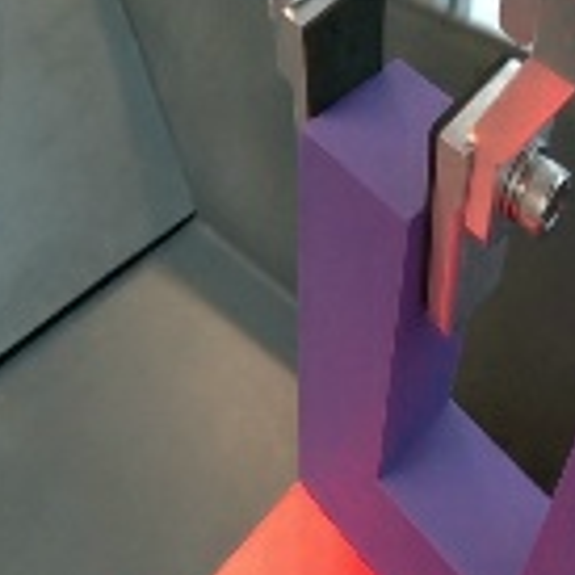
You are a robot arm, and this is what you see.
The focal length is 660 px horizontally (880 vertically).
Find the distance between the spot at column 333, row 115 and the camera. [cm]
Somewhere near 14.5 cm.
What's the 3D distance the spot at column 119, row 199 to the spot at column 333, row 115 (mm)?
335 mm or so.
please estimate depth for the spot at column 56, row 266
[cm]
Estimated at 43.2 cm.
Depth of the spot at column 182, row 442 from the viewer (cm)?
Maybe 35.9 cm.
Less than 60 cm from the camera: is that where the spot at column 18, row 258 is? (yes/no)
yes
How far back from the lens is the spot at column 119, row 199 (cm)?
Approximately 45.7 cm.
